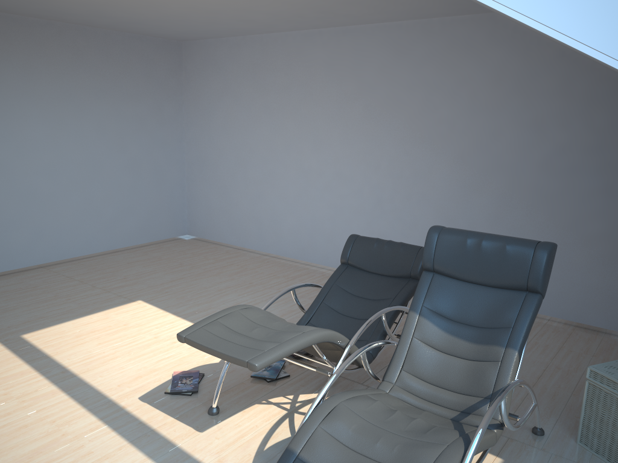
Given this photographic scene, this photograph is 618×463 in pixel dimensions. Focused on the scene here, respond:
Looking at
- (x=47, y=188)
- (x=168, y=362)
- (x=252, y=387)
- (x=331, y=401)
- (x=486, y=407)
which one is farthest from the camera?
(x=47, y=188)

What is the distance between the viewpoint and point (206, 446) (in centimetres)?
314

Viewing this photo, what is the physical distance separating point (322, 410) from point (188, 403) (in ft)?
4.62

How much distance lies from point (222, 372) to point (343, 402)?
45.4 inches

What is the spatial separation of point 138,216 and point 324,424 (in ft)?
19.3

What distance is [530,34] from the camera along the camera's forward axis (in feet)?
16.4

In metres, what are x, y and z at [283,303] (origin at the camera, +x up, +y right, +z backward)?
(-0.75, -0.27, -5.56)

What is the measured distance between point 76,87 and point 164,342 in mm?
3836

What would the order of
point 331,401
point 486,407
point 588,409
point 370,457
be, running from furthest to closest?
point 588,409 → point 486,407 → point 331,401 → point 370,457

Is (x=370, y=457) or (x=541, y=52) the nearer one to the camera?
(x=370, y=457)

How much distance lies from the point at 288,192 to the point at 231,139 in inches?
48.6

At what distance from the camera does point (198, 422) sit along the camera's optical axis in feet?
11.1

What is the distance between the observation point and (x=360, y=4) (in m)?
4.96

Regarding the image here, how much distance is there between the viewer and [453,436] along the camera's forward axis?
2.39 m

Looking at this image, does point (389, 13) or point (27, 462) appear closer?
point (27, 462)

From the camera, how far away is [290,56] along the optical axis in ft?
22.0

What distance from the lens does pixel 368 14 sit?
5.43 meters

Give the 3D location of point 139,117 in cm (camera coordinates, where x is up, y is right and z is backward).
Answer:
(158, -235, -743)

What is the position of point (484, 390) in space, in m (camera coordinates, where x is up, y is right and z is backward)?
(-0.84, 0.93, -2.84)

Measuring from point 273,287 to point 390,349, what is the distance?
193 cm

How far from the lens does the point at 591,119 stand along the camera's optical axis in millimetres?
4802

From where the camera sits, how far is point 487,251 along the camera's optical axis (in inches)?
123
